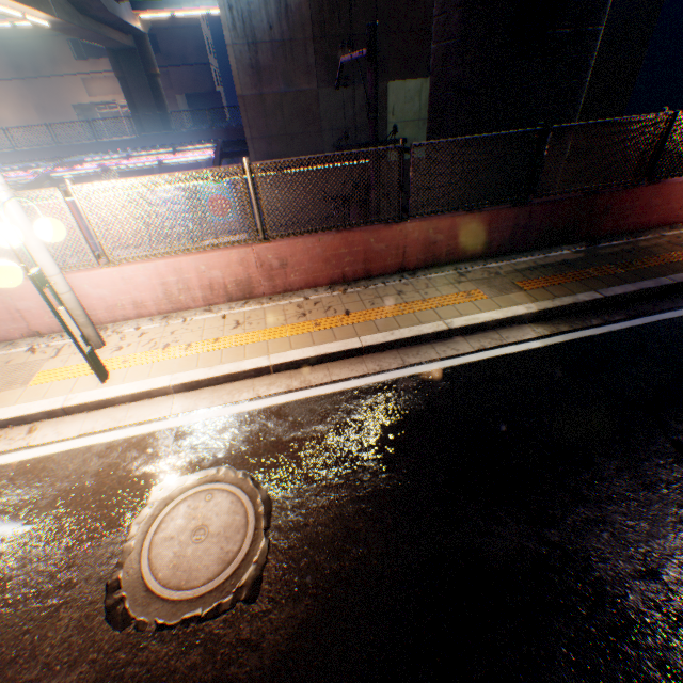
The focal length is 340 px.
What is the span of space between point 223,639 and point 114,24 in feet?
102

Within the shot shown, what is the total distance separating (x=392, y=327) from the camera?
212 inches

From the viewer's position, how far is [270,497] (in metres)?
3.52

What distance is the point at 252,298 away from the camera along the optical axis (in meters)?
6.37

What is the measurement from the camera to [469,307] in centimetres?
567

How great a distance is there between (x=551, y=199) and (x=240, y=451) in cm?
718

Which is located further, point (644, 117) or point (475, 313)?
point (644, 117)

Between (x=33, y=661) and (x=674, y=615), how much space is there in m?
4.86

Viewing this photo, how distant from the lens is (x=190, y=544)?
3207mm

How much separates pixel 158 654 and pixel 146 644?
137 millimetres

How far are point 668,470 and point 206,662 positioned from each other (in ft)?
14.8

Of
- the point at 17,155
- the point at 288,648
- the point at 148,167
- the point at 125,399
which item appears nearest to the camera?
the point at 288,648

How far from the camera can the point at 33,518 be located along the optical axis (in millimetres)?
3535

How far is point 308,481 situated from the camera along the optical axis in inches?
143

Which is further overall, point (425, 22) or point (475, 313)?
point (425, 22)

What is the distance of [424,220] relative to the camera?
20.5 feet

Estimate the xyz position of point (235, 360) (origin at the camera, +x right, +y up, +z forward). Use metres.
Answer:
(-1.56, -0.27, 5.03)

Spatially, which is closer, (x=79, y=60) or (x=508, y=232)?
(x=508, y=232)

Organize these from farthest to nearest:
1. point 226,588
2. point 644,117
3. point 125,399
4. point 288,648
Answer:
point 644,117 → point 125,399 → point 226,588 → point 288,648

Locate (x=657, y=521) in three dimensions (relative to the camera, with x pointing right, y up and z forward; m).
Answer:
(2.84, -1.62, 3.07)

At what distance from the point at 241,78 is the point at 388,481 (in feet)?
51.3

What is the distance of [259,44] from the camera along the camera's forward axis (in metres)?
12.7

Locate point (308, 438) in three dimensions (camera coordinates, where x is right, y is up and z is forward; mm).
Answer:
(-388, -1152, 4074)
